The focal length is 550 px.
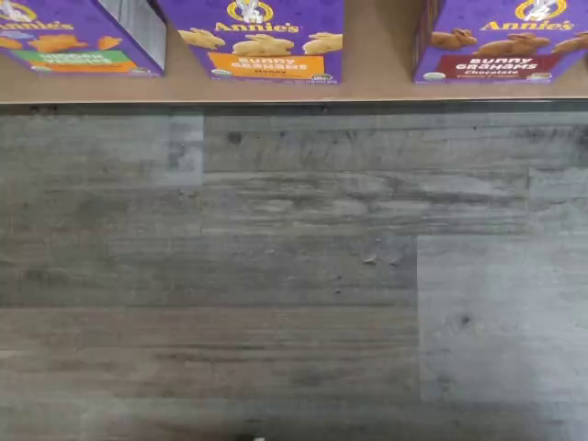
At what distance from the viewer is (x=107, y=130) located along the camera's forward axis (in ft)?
2.167

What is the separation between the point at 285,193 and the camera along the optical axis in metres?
0.643

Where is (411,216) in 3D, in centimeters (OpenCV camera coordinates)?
(12.5, -1.6, 63.3)

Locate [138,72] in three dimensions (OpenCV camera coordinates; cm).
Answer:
(-16.7, -16.2, 56.9)

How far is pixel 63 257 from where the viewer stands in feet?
2.150

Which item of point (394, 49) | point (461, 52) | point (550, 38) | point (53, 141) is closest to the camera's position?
point (550, 38)

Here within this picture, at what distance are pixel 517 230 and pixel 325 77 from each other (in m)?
0.275

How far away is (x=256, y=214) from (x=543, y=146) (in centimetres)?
33.4

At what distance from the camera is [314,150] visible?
2.115 feet

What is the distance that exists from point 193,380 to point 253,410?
0.076 m

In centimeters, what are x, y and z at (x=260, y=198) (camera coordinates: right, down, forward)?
(-4.8, -3.7, 64.4)

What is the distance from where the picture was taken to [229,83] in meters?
0.585

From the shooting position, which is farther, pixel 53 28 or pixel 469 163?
pixel 469 163

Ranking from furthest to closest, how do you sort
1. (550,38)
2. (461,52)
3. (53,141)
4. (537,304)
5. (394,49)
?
(53,141)
(537,304)
(394,49)
(461,52)
(550,38)

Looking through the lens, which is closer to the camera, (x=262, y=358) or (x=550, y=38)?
(x=550, y=38)

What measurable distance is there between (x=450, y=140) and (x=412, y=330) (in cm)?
22.1

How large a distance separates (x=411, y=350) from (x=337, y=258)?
5.18 inches

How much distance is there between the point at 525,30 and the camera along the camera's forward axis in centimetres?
43.5

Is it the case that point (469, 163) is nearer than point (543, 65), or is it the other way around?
point (543, 65)

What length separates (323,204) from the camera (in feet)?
2.099

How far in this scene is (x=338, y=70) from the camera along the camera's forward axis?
1.754 feet

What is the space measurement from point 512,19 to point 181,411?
0.517 m

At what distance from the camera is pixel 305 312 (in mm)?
633
